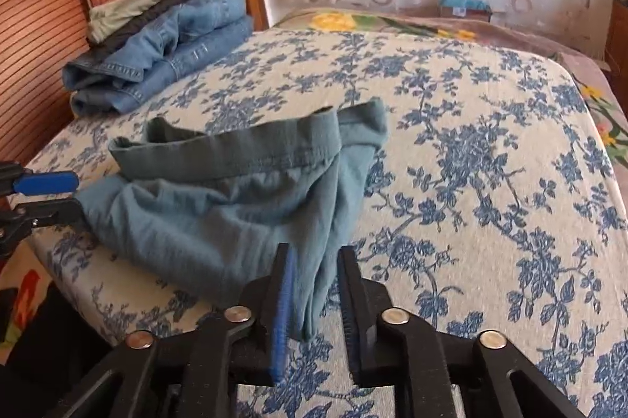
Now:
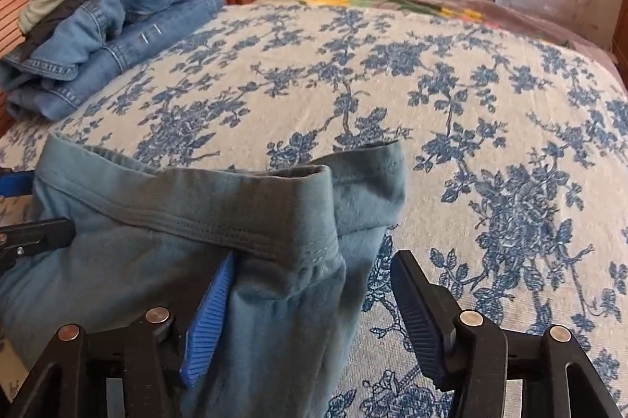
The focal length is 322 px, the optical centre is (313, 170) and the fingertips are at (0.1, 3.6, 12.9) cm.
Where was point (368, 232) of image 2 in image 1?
[363, 148]
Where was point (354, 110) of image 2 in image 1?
[358, 98]
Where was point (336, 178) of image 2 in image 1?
[348, 119]
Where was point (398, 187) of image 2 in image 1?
[382, 124]
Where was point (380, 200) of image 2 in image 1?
[371, 132]
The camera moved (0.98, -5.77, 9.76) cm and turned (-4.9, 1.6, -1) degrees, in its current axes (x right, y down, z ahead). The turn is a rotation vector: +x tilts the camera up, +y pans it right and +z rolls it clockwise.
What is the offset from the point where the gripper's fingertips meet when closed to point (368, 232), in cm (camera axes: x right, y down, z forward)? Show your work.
Match in image 1: (363, 148)
Lens distortion: small
Without the rotation = (363, 148) rotated by (4.9, -1.6, 1) degrees = (355, 121)
Parallax in y = 121 - 232 = -111 px
Pixels from centre = 121 - 170 = -49 px
Depth = (focal length * move down - pixels from centre * move ahead) / parallax = (322 * (-5.77) - (-49) * 9.76) / (-111) = (-1857.94 - (-478.24)) / (-111) = -1379.7 / (-111) = 12.4 cm
Right of the camera = (x - centre x) * depth / focal length = (368 - 313) * 12.4 / 322 = 2.1 cm
Down from the camera = (y - centre y) * depth / focal length = (232 - 170) * 12.4 / 322 = 2.4 cm
Offset = (right, down, depth) - fingertips = (2.1, 2.4, 12.4) - (0.1, 3.6, 12.9) = (2.0, -1.2, -0.5) cm
Would closing now pinch that exact spot? maybe
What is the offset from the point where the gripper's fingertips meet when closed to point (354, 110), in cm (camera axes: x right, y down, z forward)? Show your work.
Match in image 1: (358, 98)
Lens distortion: small
Without the rotation = (358, 98) rotated by (4.9, -1.6, 1) degrees = (351, 70)
Parallax in y = 70 - 110 = -40 px
Pixels from centre = 70 - 170 = -100 px
Depth = (focal length * move down - pixels from centre * move ahead) / parallax = (322 * (-5.77) - (-100) * 9.76) / (-40) = (-1857.94 - (-976)) / (-40) = -881.94 / (-40) = 22.0 cm
Right of the camera = (x - centre x) * depth / focal length = (354 - 313) * 22.0 / 322 = 2.8 cm
Down from the camera = (y - centre y) * depth / focal length = (110 - 170) * 22.0 / 322 = -4.1 cm
Offset = (right, down, depth) - fingertips = (2.8, -4.1, 22.0) - (0.1, 3.6, 12.9) = (2.7, -7.7, 9.1) cm
Would closing now pinch that exact spot? no
